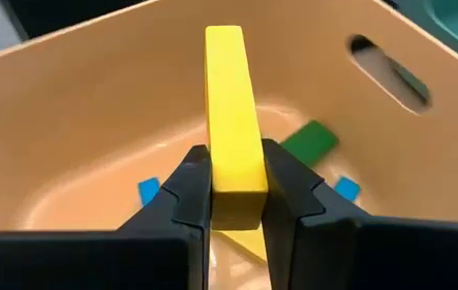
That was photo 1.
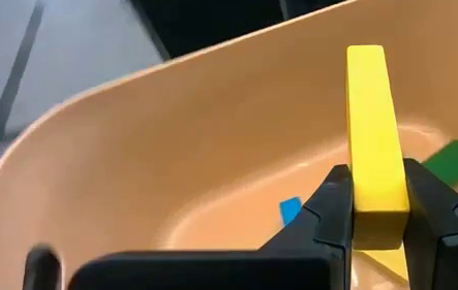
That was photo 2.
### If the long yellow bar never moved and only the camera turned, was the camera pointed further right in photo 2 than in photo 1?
no

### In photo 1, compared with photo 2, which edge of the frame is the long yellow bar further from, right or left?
right

